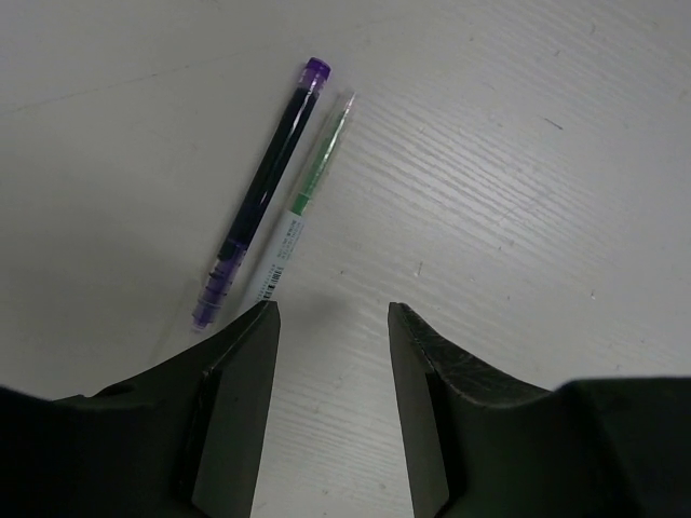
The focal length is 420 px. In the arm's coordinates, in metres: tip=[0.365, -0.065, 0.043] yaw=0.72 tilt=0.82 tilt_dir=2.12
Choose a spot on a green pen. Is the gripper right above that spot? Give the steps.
Green pen: at (267, 274)
Where the gripper would land: (322, 298)
Offset right in the image: about -0.022 m
Offset up in the image: about 0.011 m
Image right, in the arm's axes = (cos(yaw), sin(yaw)) = (cos(0.72), sin(0.72)) = (0.752, 0.659)
Image up, in the arm's axes = (-sin(yaw), cos(yaw)) = (-0.659, 0.752)
Move = offset right * image right + offset up * image up = -0.022 * (0.752, 0.659) + 0.011 * (-0.659, 0.752) = (-0.024, -0.006) m
Target = tip + move = (0.365, -0.065) + (-0.024, -0.006) = (0.341, -0.071) m
Length of the move = sqrt((-0.024)^2 + (-0.006)^2) = 0.025 m
Lined up (within 0.02 m)? 0.025 >= 0.02, so no
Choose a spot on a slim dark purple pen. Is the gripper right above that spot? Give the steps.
Slim dark purple pen: at (315, 75)
Where the gripper would land: (322, 298)
Offset right in the image: about -0.002 m
Offset up in the image: about 0.088 m
Image right, in the arm's axes = (cos(yaw), sin(yaw)) = (cos(0.72), sin(0.72)) = (0.752, 0.659)
Image up, in the arm's axes = (-sin(yaw), cos(yaw)) = (-0.659, 0.752)
Move = offset right * image right + offset up * image up = -0.002 * (0.752, 0.659) + 0.088 * (-0.659, 0.752) = (-0.059, 0.065) m
Target = tip + move = (0.365, -0.065) + (-0.059, 0.065) = (0.306, 0.000) m
Length of the move = sqrt((-0.059)^2 + 0.065^2) = 0.088 m
Lined up (within 0.02 m)? 0.088 >= 0.02, so no
